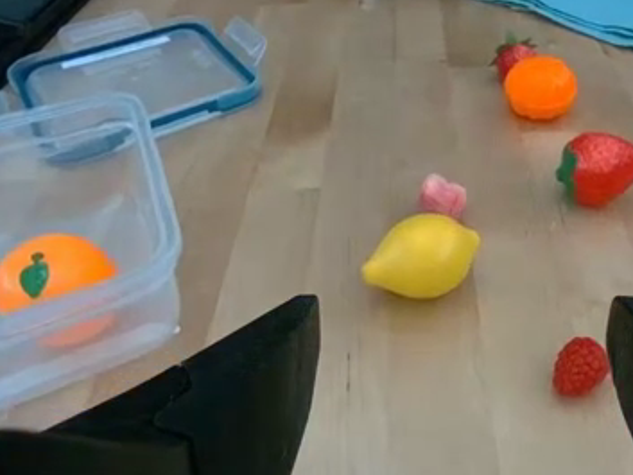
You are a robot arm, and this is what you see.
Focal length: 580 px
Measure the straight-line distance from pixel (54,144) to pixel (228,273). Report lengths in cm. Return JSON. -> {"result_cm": 19.0}
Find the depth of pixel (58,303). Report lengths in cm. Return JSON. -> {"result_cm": 24.8}
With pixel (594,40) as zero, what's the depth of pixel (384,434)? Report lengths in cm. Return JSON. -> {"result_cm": -23.8}
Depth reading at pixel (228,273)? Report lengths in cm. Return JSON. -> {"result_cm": 34.2}
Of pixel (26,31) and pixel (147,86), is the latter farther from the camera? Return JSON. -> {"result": false}
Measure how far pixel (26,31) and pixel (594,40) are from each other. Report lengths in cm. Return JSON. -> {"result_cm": 52.5}
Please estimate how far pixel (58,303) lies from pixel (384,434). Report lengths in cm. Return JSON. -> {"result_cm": 14.4}
